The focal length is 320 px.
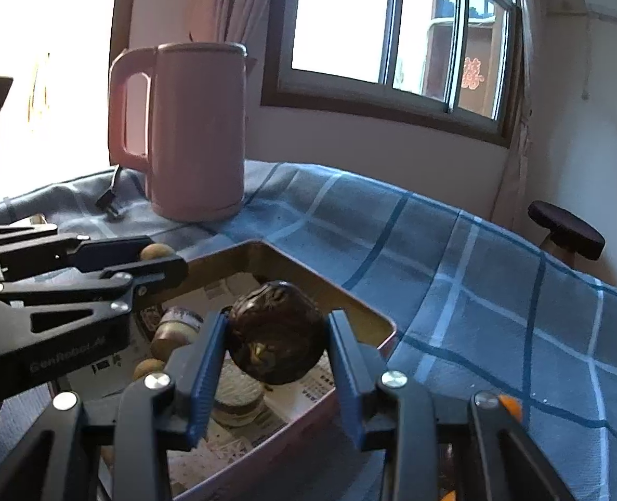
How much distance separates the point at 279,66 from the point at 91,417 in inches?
47.70

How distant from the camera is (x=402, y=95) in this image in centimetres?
140.2

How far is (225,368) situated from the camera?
0.169 m

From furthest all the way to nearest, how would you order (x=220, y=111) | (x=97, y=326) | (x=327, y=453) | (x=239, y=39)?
(x=239, y=39) → (x=220, y=111) → (x=327, y=453) → (x=97, y=326)

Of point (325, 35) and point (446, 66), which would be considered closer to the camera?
point (325, 35)

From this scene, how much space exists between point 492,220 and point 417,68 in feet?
4.405

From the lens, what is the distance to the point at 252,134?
111.9 cm

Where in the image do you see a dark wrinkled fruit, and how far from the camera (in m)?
(275,341), 0.107 m

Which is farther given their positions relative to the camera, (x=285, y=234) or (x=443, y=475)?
(x=285, y=234)

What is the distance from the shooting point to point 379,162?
1.462 m

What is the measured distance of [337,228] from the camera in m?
0.394

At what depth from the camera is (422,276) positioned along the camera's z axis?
33.6 centimetres

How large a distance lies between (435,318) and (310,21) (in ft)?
4.149

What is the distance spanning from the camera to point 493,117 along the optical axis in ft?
6.065

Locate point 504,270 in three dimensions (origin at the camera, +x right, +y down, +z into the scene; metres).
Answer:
(0.235, 0.025, 0.326)

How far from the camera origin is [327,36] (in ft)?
3.705

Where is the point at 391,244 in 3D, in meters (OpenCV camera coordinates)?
(0.098, -0.007, 0.370)

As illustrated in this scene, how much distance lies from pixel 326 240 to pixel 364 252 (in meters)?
0.049
